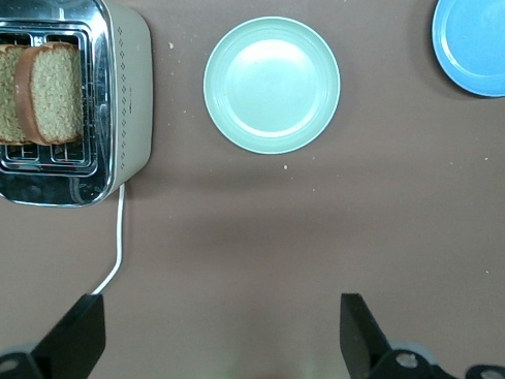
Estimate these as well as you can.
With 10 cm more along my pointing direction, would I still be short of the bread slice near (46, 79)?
yes

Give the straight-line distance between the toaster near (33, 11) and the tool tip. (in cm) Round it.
39 cm

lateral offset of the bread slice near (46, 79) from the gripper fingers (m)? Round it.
left 0.20 m

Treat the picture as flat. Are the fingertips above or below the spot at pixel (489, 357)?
above

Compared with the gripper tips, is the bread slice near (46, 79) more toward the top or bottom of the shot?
top

